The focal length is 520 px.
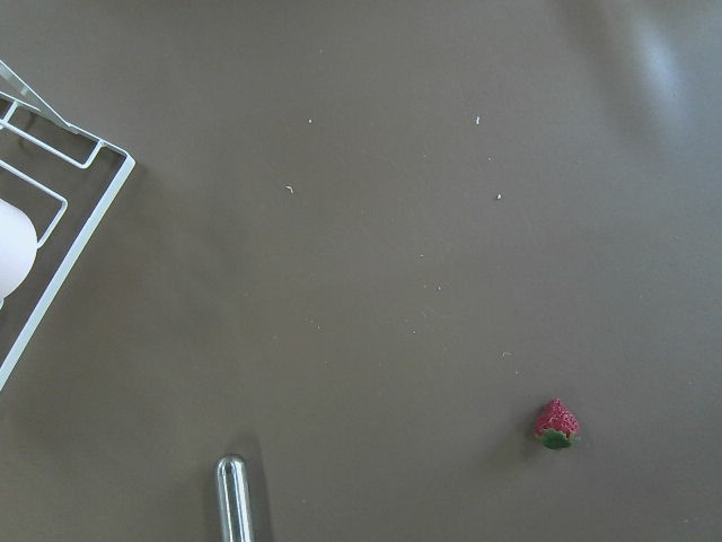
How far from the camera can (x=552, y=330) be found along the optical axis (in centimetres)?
43.1

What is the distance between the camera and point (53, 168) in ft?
1.384

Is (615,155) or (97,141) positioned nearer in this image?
(97,141)

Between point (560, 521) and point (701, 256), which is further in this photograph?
point (701, 256)

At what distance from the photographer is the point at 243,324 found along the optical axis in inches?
16.27

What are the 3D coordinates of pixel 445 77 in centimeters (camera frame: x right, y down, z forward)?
(7.4, -17.4, 46.5)

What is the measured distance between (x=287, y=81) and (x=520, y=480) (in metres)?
0.379

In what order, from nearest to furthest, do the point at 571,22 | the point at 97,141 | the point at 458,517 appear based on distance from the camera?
the point at 458,517, the point at 97,141, the point at 571,22

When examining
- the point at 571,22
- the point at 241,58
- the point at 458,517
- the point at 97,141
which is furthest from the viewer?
the point at 571,22

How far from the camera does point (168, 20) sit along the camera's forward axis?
0.455 m

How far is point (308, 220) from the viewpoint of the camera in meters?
0.433

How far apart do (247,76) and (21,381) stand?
30.2cm

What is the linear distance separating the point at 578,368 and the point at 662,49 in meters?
0.311

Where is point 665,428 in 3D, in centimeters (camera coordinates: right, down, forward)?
(24.5, 12.5, 42.3)

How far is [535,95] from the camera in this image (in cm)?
46.8

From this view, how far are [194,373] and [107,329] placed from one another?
7.5 centimetres

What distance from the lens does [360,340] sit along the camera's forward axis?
41.8cm

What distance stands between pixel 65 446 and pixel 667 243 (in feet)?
1.677

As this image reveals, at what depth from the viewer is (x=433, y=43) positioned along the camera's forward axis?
1.543 feet

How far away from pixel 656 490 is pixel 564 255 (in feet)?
0.653

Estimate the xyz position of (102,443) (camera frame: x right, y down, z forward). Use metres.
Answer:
(-0.193, 0.126, 0.390)

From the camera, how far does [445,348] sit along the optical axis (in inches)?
16.62

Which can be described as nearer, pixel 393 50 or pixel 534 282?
pixel 534 282
